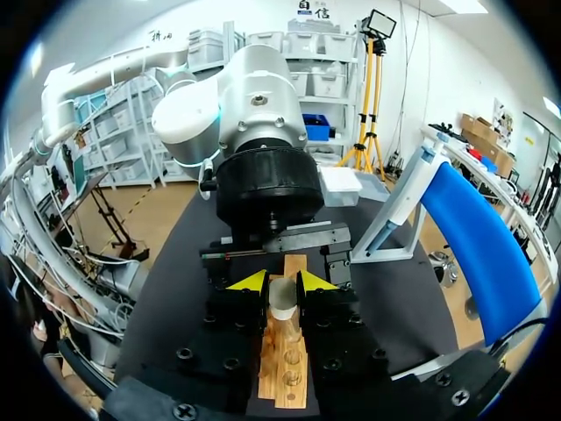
1. What's the depth of point (387, 159) in this frame (cm)?
In camera coordinates, point (387, 159) has a depth of 228 cm.
2. Is the gap between the camera and point (331, 181) smaller than 100 cm? Write 1 for yes and 0 for no.
1
3. Point (165, 77) is how far from the camera (cm)?
Point (165, 77) lies at roughly 35 cm from the camera.
4. closer to camera: point (131, 160) or point (125, 207)?
Measured from the camera, the closer of point (131, 160) and point (125, 207) is point (125, 207).
5. which one closer to camera, point (134, 180) or point (408, 311)?
Between point (134, 180) and point (408, 311), the lens is nearest to point (408, 311).
6. Using depth, how far is point (165, 77) from point (134, 180) (cm)?
Point (165, 77) and point (134, 180) are 265 cm apart.
